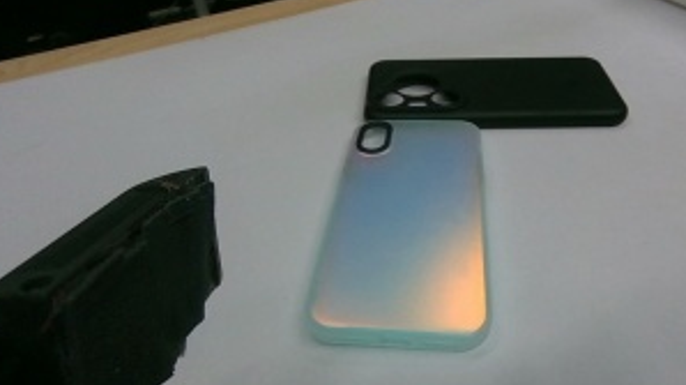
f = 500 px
Say the depth of the iridescent case at (397, 296). Use m. Tell me briefly.
Somewhere near 0.20 meters.

dist the phone at (526, 93) to the iridescent case at (397, 296), in m? Tell me briefly.
0.17 meters or so.

How wide do my fingers need to spread to hold the iridescent case at (397, 296), in m? Tell me briefly.
roughly 0.07 meters

In this picture, how far from the camera is the phone at (526, 93), in m? Tell me briefly.
It's roughly 0.32 meters from the lens.

